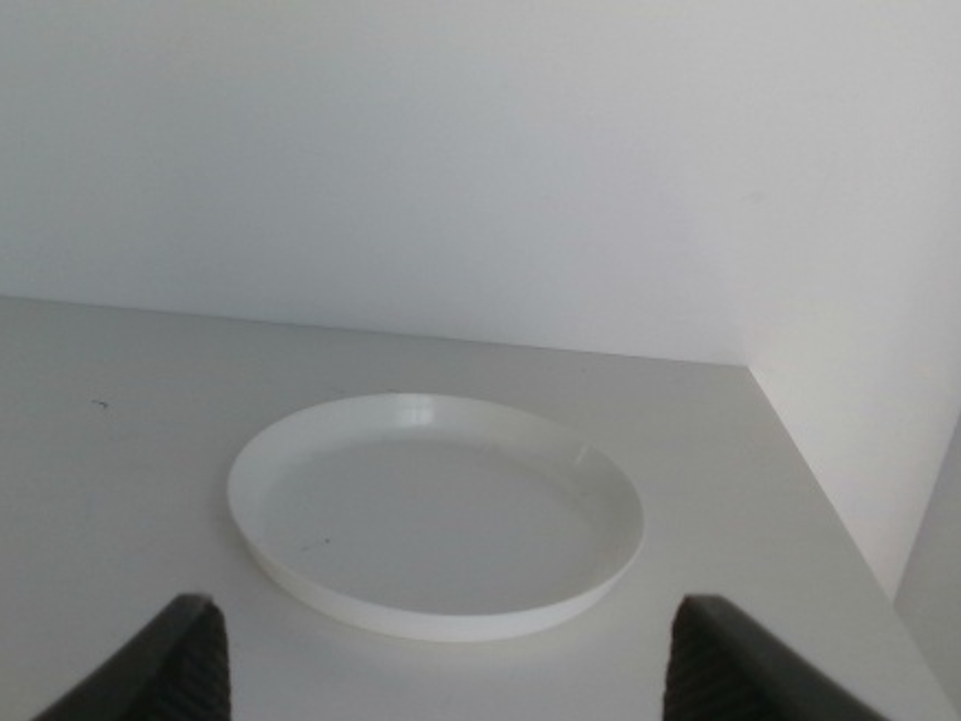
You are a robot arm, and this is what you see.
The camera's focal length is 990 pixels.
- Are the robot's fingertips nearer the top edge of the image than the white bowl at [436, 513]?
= no
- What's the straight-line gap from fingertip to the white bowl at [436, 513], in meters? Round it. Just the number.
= 0.34
